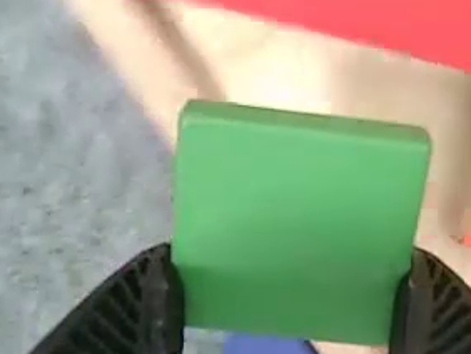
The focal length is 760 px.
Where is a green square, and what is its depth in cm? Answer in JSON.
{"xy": [298, 206], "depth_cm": 11.4}
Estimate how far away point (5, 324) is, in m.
0.182
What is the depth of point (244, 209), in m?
0.114
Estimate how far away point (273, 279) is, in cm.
11.9
